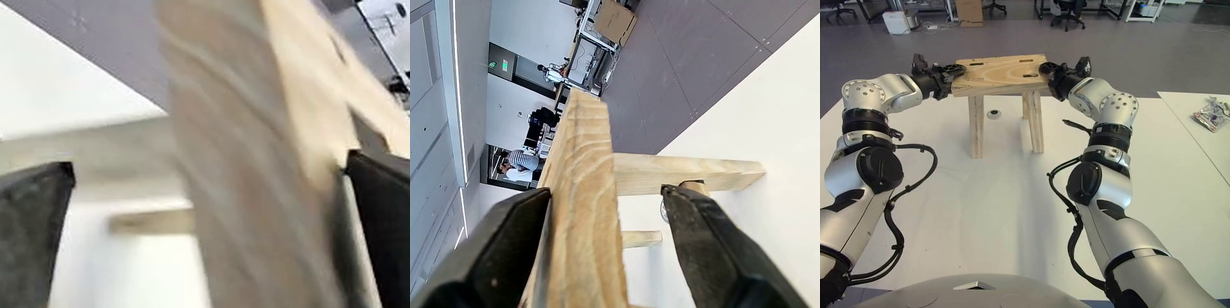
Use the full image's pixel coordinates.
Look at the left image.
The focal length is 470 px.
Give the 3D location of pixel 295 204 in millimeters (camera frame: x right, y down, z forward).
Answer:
(16, 9, 83)

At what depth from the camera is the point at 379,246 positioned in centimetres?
8.0

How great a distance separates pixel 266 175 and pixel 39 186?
4.1 cm

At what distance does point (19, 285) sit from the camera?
76 mm

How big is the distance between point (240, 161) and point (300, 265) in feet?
0.073

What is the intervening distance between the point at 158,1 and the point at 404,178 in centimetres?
6.8

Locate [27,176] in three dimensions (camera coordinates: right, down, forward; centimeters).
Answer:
(-3.2, 0.4, 8.2)

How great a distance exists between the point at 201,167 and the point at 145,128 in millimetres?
29

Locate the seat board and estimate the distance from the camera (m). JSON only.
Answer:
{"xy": [267, 221], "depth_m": 0.084}

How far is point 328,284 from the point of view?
7.8 centimetres

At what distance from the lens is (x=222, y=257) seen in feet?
0.285

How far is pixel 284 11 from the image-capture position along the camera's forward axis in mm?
108

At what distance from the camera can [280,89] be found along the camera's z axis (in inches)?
3.58

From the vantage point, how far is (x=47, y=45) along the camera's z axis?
0.371 m

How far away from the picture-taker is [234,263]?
85 mm
